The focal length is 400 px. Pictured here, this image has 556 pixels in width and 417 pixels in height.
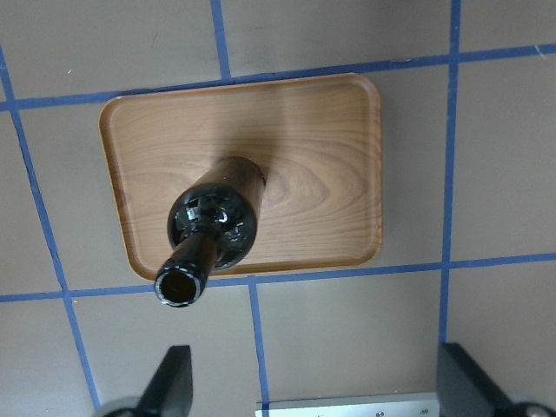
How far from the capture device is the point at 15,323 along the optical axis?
0.536m

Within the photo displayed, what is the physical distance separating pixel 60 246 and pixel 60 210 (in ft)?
0.155

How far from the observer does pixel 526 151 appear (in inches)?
17.87

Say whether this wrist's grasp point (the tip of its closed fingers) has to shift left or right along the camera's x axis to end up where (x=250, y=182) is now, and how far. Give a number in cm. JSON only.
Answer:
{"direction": "left", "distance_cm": 4.1}

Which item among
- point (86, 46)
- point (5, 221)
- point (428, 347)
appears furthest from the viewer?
point (428, 347)

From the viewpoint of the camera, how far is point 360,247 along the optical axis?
0.490 m

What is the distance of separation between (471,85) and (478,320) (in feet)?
0.966

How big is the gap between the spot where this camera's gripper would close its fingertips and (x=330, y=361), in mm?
415

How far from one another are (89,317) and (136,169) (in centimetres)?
21.7

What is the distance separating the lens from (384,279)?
1.660ft

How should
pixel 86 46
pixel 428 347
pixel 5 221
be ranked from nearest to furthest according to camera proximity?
pixel 86 46
pixel 5 221
pixel 428 347

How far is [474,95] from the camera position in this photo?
17.20 inches

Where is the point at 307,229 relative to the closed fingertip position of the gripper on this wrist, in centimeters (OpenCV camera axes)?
(2.0, -3.4, 32.6)

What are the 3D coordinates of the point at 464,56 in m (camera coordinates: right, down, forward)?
(0.194, -0.162, 0.425)

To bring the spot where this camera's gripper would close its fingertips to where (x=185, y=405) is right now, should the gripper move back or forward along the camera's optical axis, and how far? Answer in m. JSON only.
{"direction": "back", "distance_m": 0.022}

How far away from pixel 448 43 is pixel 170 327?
1.555ft

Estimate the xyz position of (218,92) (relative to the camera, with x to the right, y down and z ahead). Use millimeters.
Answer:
(-67, -128, 440)

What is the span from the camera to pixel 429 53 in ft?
1.393

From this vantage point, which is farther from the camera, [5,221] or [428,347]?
[428,347]

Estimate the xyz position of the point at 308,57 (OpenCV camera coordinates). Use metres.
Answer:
(0.030, -0.162, 0.428)

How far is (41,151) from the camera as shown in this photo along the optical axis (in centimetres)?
46.4

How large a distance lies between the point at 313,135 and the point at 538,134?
25.1 cm

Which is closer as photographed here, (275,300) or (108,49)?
(108,49)

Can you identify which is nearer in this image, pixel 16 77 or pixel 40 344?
pixel 16 77

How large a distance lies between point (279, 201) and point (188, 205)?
182 mm

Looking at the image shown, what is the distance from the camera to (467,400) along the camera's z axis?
121 millimetres

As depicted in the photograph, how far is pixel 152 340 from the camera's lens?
54.0cm
